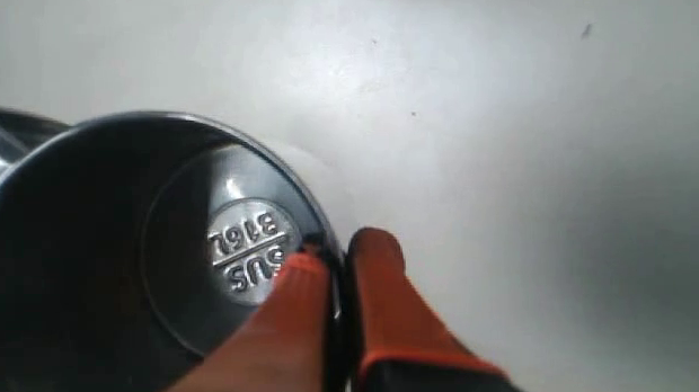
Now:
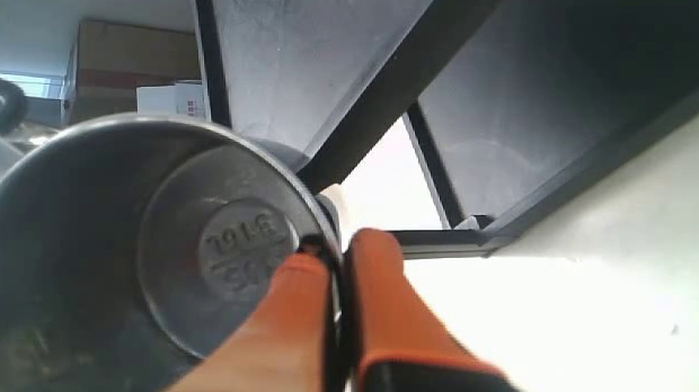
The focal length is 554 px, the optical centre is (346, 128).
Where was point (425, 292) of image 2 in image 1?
[244, 37]
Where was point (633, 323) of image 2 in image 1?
[526, 34]
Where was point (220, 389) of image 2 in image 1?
on the gripper
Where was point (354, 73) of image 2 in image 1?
out of view
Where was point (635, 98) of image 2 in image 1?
out of view
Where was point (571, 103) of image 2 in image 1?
out of view
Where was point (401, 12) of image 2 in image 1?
out of view
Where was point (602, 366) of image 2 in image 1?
[473, 96]
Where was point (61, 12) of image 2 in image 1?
out of view
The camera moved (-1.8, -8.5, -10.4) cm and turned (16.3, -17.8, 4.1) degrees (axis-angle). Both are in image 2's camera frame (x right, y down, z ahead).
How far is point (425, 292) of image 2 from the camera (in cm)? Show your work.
Match in image 1: (244, 37)
Lens distortion: small
With the camera's turn undone = (244, 37) rotated by (-16.3, 17.8, -4.1) degrees = (418, 198)
Disparity in y = 198 - 292 = -94 px
Pixels from centre = 198 - 128 = 70 px
Depth = (focal length * move down - pixels from centre * move ahead) / disparity = (554 * (-8.5) - 70 * (-10.4)) / (-94) = (-4709 - (-728)) / (-94) = -3981 / (-94) = 42.4 cm
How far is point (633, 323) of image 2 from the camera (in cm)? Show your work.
Match in image 1: (526, 34)
Lens distortion: small
With the camera's turn undone = (526, 34) rotated by (-16.3, 17.8, -4.1) degrees = (740, 170)
Disparity in y = 170 - 323 = -153 px
Pixels from centre = 170 - 128 = 42 px
Depth = (focal length * move down - pixels from centre * move ahead) / disparity = (554 * (-8.5) - 42 * (-10.4)) / (-153) = (-4709 - (-436.8)) / (-153) = -4272.2 / (-153) = 27.9 cm
